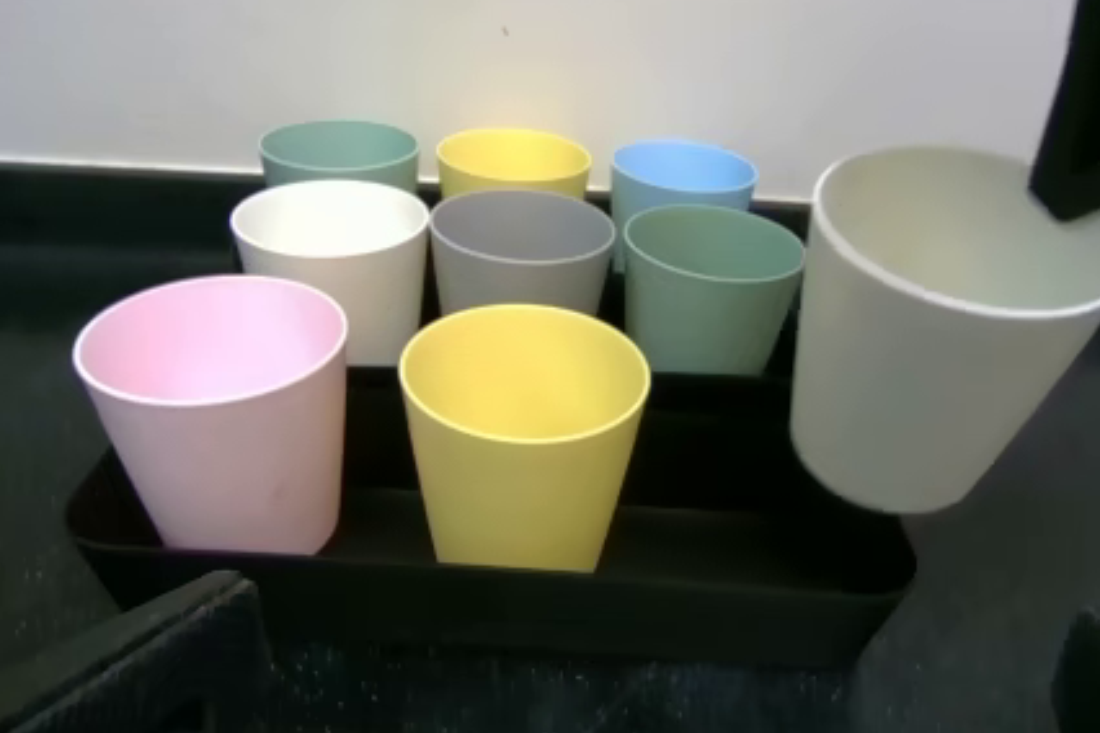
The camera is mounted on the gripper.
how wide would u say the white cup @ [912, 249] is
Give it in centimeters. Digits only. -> 7.3
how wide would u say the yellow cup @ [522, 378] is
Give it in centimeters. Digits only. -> 6.8
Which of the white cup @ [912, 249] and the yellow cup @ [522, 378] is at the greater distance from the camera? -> yellow cup
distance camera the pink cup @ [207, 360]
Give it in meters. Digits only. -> 0.299
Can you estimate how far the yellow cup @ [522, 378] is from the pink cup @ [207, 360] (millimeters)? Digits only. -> 113
